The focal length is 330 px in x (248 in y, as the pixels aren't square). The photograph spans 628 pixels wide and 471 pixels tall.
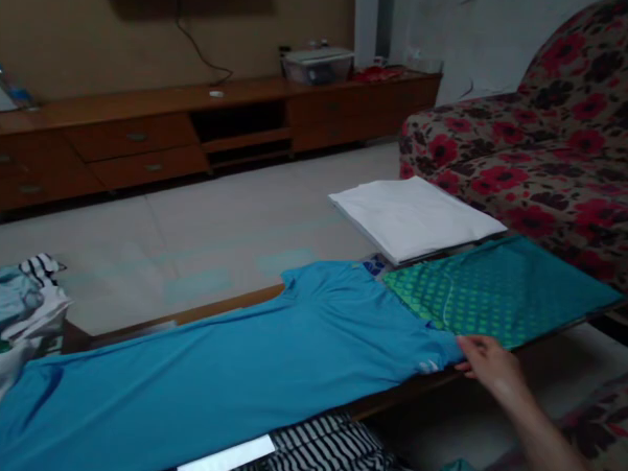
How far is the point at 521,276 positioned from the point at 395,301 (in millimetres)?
253

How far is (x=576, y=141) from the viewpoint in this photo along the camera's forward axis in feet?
3.936

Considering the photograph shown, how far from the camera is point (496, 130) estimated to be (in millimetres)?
1168

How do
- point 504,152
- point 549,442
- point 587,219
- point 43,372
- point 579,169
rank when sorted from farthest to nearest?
point 504,152 → point 579,169 → point 587,219 → point 43,372 → point 549,442

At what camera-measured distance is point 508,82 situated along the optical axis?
171.3 cm

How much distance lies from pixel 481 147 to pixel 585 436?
1.074 metres

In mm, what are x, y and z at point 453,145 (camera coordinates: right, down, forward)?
(470, -394, 1090)

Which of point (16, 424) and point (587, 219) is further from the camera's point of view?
point (587, 219)

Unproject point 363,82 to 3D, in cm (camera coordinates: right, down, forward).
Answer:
(27.2, -108.4, 183.6)

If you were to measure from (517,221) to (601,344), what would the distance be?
54.3cm

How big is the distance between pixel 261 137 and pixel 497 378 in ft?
6.518

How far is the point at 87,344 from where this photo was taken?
0.940m

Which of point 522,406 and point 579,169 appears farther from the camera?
point 579,169

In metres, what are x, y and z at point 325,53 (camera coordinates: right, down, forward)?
(0.073, -1.292, 1.866)

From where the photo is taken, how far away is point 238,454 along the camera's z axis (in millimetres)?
382

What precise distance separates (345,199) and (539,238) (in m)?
0.620

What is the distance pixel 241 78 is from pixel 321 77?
46.9 centimetres

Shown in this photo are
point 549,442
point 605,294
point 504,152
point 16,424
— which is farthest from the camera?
point 504,152

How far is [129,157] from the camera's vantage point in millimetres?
1608

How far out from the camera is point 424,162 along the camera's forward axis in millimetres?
1226

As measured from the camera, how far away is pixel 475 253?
25.10 inches

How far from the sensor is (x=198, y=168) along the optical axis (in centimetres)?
180.3

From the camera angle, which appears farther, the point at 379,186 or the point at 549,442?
the point at 379,186
